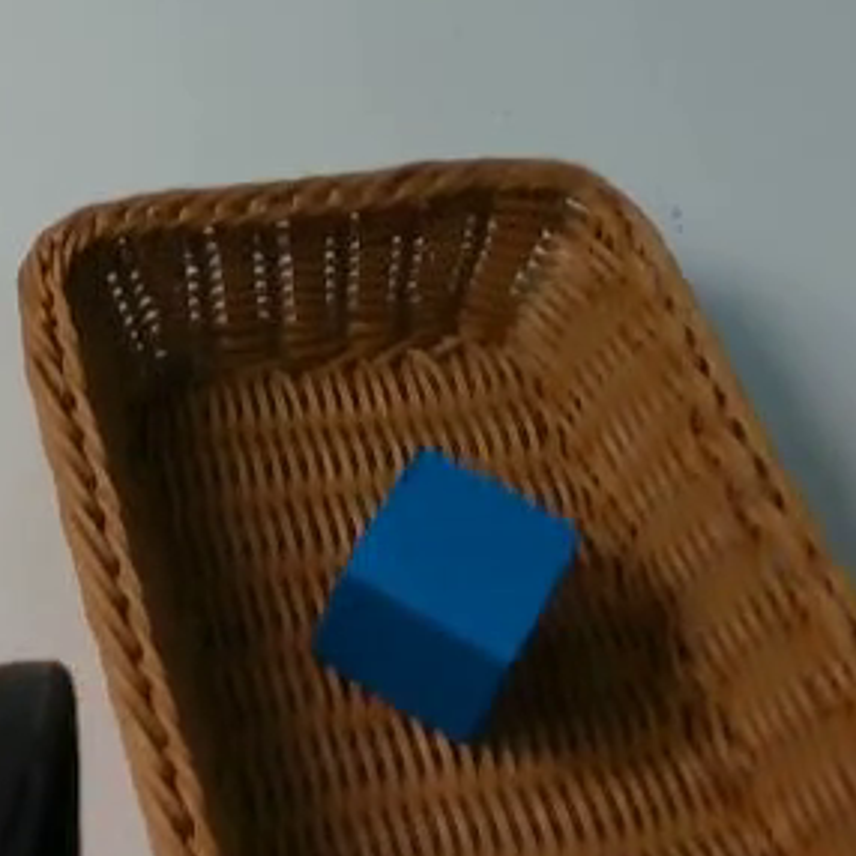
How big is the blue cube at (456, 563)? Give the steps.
Actual size ≈ 6.8 cm
Edges: (384, 699), (499, 485)
Size in the image = √((499 − 384)² + (699 − 485)²) = 243 px
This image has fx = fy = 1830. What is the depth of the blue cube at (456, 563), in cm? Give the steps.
Depth = focal length × actual size / size in the image = 1830 × 6.8 / 243 = 51.2 cm
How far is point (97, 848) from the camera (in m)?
0.495
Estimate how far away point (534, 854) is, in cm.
49.7
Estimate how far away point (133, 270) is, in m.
0.561
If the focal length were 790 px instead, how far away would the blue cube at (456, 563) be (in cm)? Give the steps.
Depth = focal length × actual size / size in the image = 790 × 6.8 / 243 = 22.1 cm
